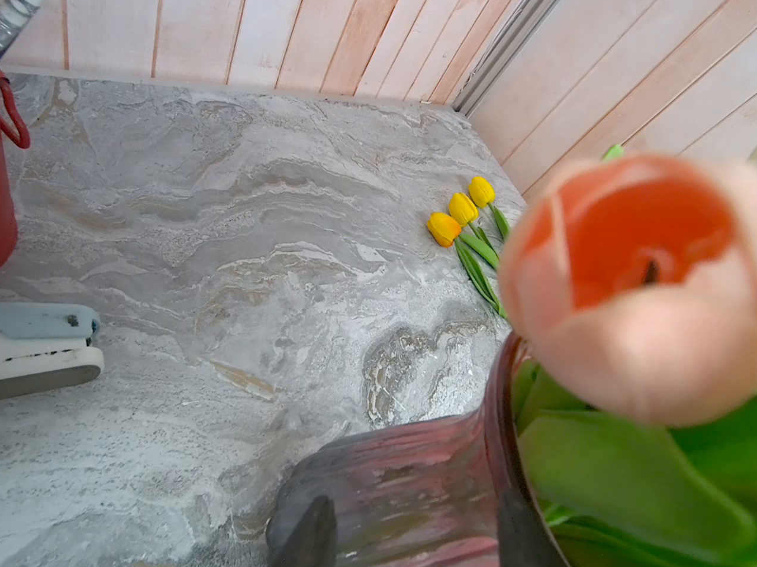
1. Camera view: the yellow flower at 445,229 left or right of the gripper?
Right.
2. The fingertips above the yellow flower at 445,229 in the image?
No.
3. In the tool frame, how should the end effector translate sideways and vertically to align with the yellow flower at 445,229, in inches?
1.3 in right; 2.9 in down.
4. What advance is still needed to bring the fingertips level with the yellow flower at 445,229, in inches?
15.5 in.
